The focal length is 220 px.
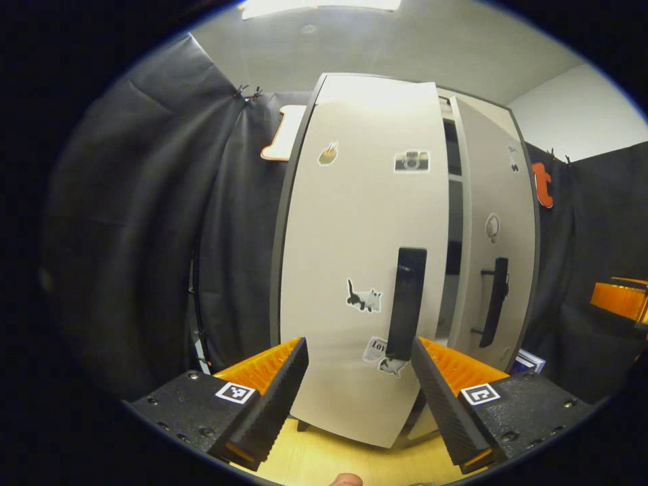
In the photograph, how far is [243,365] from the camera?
92 mm

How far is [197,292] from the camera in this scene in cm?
68.3

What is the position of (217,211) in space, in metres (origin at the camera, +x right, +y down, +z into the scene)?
(-0.397, -0.130, 0.723)

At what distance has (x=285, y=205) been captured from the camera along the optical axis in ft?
1.151

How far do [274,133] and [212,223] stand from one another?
459mm

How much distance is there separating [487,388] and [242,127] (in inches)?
41.00

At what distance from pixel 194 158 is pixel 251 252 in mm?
434

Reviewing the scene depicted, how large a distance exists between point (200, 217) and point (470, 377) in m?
0.822

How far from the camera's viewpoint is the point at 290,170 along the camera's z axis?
358 mm

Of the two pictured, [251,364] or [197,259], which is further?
[197,259]

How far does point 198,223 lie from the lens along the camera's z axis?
67.9cm

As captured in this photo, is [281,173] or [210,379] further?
[281,173]

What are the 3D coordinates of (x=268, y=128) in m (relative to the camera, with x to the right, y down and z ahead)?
(-0.250, -0.527, 0.753)

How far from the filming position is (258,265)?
74.4cm

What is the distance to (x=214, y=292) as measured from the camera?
70.5 cm

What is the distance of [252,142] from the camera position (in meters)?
0.756

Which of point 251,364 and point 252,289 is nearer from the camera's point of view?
point 251,364
